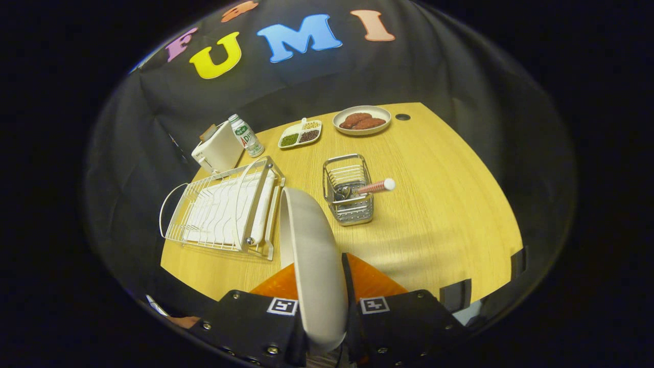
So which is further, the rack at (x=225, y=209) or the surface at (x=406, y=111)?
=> surface at (x=406, y=111)
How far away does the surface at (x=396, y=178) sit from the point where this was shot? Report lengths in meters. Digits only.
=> 0.351
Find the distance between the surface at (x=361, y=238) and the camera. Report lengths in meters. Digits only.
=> 0.278
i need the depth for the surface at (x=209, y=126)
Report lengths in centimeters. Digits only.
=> 68.3
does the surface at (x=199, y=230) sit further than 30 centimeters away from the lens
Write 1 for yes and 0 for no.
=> 1
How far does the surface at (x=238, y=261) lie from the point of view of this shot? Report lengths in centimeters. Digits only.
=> 30.2
